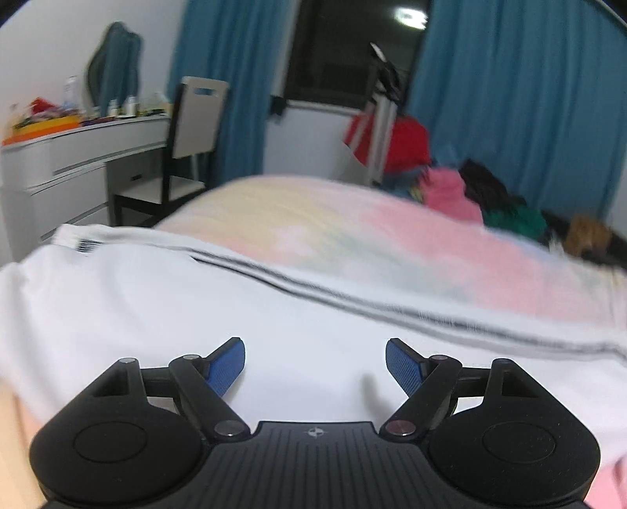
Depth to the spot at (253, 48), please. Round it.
Looks like 1.3m.
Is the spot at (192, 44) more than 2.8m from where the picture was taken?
No.
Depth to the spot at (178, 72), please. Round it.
Somewhere near 1.4m.
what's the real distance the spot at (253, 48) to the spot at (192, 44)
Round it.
Roughly 0.5m in a straight line.
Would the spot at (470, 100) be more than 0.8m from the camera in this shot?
Yes.
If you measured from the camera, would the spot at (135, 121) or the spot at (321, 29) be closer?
The spot at (135, 121) is closest.
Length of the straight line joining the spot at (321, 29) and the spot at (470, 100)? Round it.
Around 1.0m, point to point.
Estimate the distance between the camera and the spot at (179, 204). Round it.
Approximately 1.2m.
